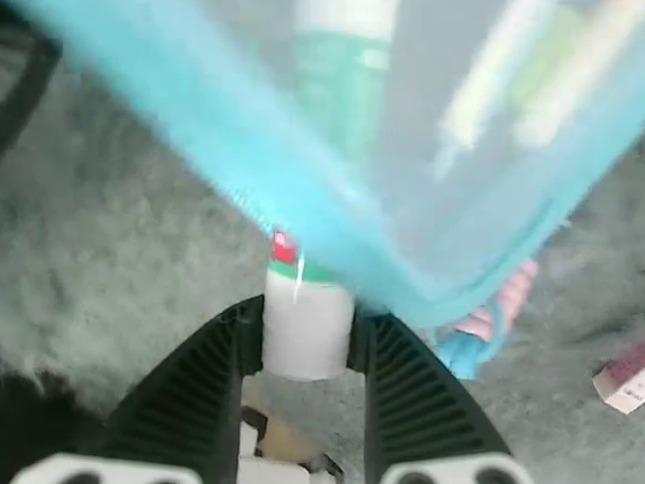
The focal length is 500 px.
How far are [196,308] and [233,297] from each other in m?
0.019

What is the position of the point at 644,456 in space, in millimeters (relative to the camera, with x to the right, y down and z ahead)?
(176, 118, 269)

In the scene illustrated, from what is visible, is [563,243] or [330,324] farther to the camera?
[563,243]

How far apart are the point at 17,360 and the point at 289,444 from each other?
0.478ft

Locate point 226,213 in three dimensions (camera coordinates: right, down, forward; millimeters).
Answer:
(-40, -12, 209)

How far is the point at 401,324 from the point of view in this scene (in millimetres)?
121

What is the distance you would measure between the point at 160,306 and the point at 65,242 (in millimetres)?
49

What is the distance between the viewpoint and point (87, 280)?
0.753ft

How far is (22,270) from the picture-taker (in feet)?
0.749

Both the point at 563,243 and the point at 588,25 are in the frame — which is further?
the point at 563,243

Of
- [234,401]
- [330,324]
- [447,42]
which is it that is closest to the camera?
[234,401]

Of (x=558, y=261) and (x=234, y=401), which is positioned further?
(x=558, y=261)

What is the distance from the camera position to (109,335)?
245 millimetres

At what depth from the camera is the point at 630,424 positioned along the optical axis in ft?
0.845

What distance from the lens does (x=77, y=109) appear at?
19.1cm

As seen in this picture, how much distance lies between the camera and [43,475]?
75mm

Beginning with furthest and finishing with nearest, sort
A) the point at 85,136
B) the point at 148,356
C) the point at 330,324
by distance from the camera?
1. the point at 148,356
2. the point at 85,136
3. the point at 330,324

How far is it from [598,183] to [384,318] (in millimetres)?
126

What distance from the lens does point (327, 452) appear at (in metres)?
0.278

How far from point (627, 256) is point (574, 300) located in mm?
29

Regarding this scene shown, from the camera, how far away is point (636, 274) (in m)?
0.215

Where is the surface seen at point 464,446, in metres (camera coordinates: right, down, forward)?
(0.024, 0.035, 0.085)

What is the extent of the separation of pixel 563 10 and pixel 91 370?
260mm
